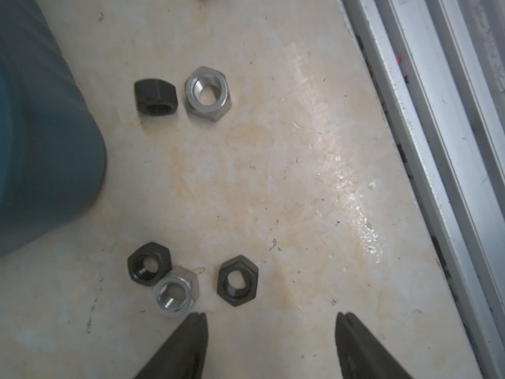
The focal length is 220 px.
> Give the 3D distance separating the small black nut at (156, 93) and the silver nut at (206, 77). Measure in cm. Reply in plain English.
A string stretched from the small black nut at (156, 93) to the silver nut at (206, 77) would measure 2.9 cm.
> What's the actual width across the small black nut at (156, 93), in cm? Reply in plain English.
A gripper closing on the small black nut at (156, 93) needs an opening of about 2.1 cm.
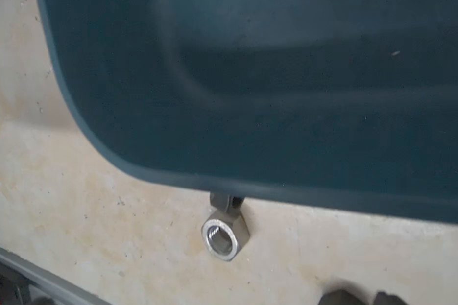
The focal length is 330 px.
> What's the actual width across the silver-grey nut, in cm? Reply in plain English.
A gripper closing on the silver-grey nut needs an opening of about 2.4 cm.
